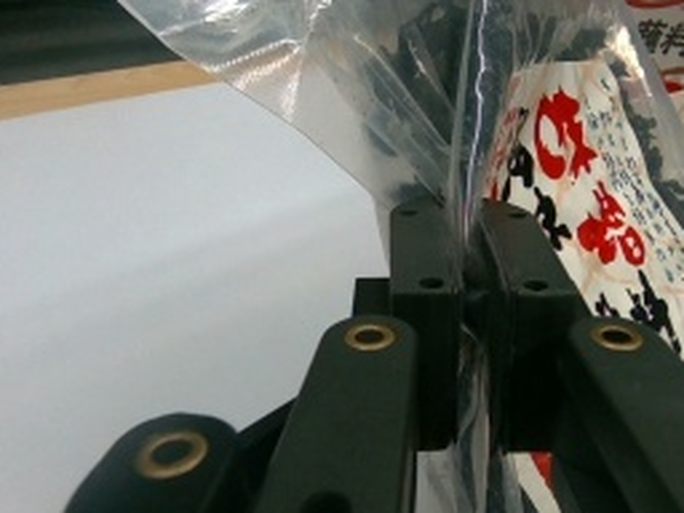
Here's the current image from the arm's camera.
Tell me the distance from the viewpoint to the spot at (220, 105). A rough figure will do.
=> Close to 45 centimeters.
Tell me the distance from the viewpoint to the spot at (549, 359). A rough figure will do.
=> Close to 8 centimeters.
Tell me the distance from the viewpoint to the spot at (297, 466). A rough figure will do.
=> Close to 6 centimeters.
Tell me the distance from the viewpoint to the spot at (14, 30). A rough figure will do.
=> Close to 182 centimeters.
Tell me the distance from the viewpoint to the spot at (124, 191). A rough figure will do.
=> Close to 36 centimeters.
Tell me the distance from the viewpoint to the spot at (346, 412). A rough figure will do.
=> Close to 6 centimeters.
